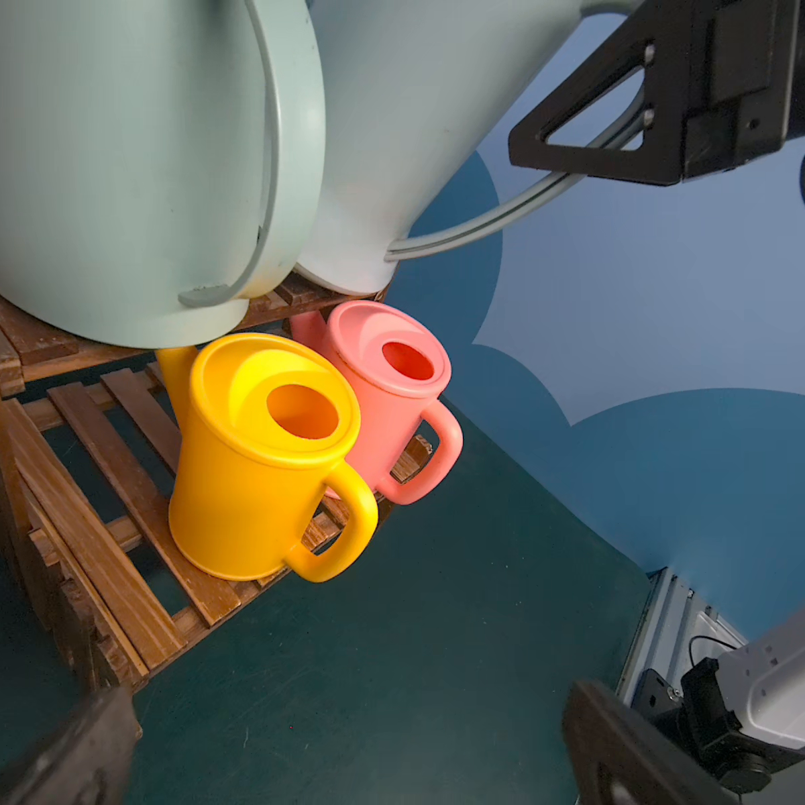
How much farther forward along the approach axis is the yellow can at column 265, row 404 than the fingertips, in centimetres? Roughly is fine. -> Looks like 14 centimetres.
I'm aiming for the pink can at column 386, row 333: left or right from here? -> It's right for the pink can at column 386, row 333.
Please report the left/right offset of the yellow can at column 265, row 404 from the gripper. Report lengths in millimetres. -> Close to 43 millimetres left.
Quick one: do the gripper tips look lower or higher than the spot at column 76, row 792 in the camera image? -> The gripper tips are higher in the camera image.
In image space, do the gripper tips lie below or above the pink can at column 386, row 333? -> In the photo, the gripper tips are below the pink can at column 386, row 333.
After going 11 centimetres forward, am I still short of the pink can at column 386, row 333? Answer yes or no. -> Yes.
